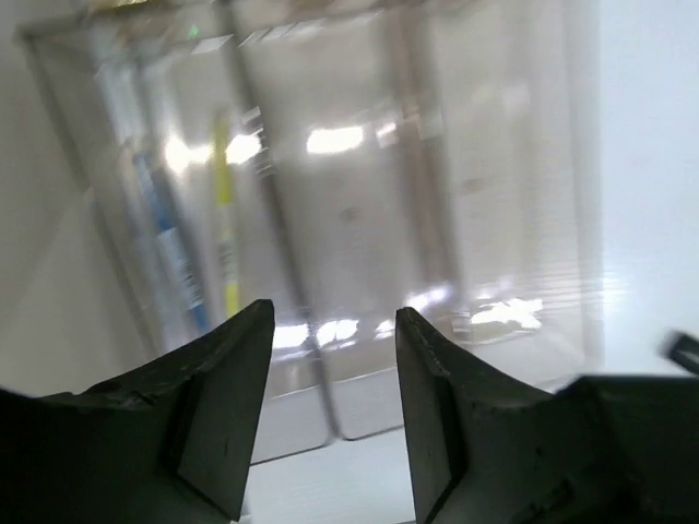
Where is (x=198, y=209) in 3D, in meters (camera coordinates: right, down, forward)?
(-0.088, -0.033, 0.248)

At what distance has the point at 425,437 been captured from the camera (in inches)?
3.70

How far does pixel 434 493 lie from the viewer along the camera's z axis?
0.279ft

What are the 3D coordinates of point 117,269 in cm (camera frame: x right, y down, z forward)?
(-13.5, 0.2, 24.8)

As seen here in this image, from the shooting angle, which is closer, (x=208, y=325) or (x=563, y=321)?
(x=208, y=325)

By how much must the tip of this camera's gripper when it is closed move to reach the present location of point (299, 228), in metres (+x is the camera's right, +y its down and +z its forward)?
(-0.024, -0.039, 0.112)

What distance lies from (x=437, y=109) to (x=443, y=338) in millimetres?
183

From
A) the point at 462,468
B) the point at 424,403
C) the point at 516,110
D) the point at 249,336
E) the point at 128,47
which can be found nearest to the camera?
the point at 462,468

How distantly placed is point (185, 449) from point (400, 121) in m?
0.221

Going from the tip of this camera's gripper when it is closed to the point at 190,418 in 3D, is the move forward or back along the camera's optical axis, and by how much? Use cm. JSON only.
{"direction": "back", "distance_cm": 7.3}

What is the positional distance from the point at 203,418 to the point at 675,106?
335mm

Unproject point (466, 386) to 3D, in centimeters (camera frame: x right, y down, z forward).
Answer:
(2.1, 2.2, 7.7)

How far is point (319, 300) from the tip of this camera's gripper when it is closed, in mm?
128

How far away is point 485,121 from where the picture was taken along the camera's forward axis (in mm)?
260

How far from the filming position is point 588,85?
0.263 m

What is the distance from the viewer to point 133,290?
0.252 meters

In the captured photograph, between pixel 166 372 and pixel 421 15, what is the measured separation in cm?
23.4

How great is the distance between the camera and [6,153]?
22.6 centimetres

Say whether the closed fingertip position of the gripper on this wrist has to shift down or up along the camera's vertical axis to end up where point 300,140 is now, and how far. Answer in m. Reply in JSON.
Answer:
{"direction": "up", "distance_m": 0.089}

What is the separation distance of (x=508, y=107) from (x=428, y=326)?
0.194 meters

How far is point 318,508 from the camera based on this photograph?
1.068 ft

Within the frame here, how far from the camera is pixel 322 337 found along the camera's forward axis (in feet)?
0.931

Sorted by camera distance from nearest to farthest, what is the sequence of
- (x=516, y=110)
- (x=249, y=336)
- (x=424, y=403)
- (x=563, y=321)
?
(x=424, y=403) → (x=249, y=336) → (x=516, y=110) → (x=563, y=321)

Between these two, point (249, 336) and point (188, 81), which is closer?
point (249, 336)

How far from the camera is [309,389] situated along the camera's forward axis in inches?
11.55

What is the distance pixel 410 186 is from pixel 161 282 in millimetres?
160

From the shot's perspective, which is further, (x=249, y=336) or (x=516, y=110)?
(x=516, y=110)
